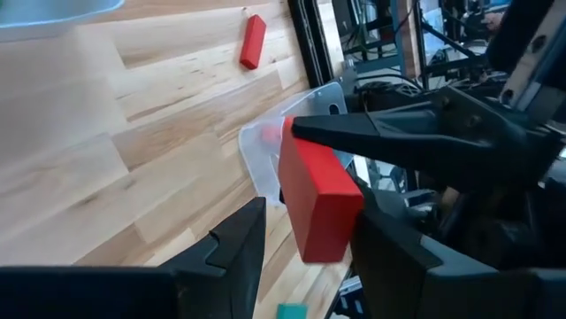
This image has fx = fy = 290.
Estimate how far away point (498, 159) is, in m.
0.125
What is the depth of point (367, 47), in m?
2.544
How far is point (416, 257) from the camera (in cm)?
6.4
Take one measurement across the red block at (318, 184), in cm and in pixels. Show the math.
True span ≈ 4.9 cm
Edge pixels: (306, 141), (341, 259)
Span in pixels = sqrt((341 - 306)^2 + (259 - 141)^2) = 123 px
